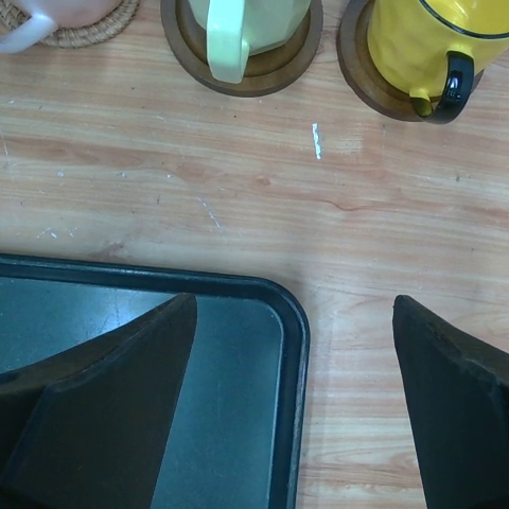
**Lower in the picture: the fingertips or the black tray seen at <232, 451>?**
The black tray seen at <232, 451>.

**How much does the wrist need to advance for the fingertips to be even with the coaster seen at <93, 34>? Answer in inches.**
7.9 in.

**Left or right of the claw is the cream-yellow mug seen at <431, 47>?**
Right.

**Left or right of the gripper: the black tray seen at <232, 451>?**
Left.

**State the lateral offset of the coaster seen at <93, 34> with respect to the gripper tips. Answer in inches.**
5.4 in left.

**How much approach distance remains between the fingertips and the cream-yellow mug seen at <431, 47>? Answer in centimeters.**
14.9 cm.

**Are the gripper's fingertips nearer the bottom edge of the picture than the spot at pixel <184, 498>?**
No.

